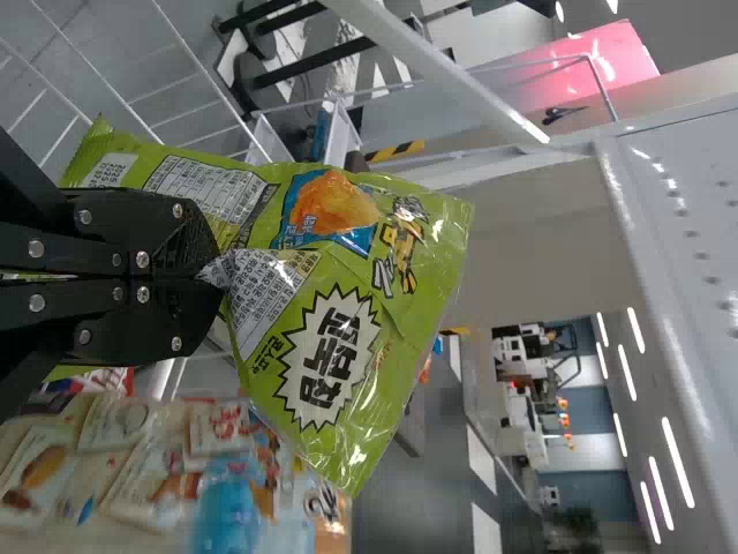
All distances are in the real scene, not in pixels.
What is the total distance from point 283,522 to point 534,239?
1.76 m

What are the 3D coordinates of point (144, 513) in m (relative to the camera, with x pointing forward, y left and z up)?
(0.192, 0.098, -0.102)

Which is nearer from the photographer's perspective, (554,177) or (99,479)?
(99,479)

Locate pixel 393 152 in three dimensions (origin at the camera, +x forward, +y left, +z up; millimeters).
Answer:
(2216, -95, 593)

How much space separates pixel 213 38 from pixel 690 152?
7.556ft

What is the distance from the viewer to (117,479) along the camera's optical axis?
19.7cm

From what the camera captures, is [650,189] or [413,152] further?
[413,152]

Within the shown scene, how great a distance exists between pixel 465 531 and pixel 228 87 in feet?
14.36

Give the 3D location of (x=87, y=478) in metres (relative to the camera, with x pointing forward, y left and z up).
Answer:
(0.196, 0.125, -0.089)

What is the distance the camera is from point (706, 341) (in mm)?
219

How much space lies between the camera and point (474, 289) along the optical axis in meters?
2.08

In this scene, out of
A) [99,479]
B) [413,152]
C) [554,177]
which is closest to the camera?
[99,479]

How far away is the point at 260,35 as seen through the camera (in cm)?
238.5

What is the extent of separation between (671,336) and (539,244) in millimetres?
1683

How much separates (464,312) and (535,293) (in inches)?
13.98

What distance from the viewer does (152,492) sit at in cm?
19.7

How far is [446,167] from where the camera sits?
0.36m

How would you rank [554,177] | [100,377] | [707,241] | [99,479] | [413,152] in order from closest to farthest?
[99,479] < [707,241] < [100,377] < [554,177] < [413,152]

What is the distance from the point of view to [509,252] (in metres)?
1.88

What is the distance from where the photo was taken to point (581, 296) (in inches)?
78.94

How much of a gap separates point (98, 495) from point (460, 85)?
0.30 m

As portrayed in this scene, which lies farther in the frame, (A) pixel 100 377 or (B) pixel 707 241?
(A) pixel 100 377

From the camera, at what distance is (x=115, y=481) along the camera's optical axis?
19.7 cm
